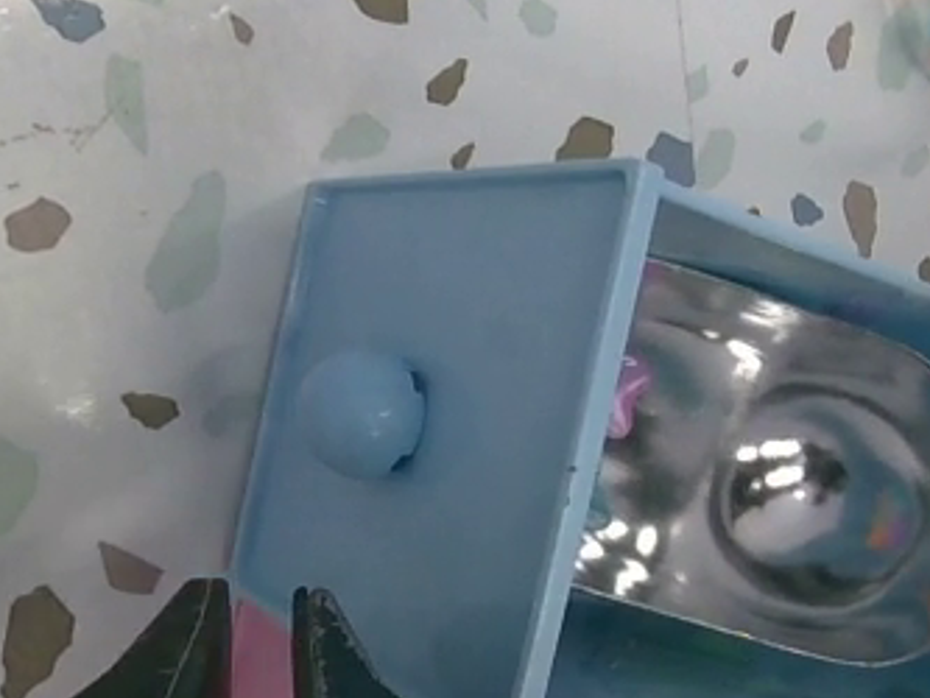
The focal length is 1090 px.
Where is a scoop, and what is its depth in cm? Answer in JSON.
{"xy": [805, 501], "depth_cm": 19.2}
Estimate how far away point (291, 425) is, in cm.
18.2
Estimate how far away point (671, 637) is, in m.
0.213
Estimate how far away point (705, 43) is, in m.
0.227
